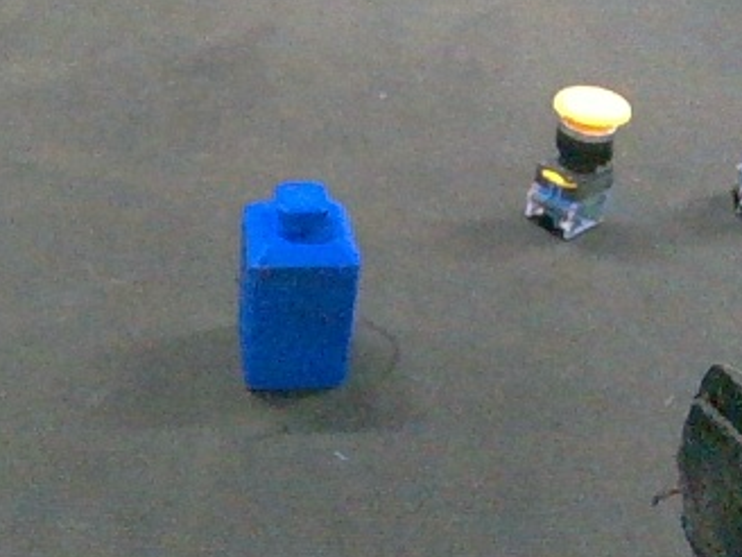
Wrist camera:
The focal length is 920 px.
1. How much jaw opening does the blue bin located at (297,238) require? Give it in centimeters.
Approx. 4.8 centimeters
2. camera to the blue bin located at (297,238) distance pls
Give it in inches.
Approx. 15.1 inches
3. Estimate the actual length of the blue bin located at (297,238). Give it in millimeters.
Approx. 92 millimeters
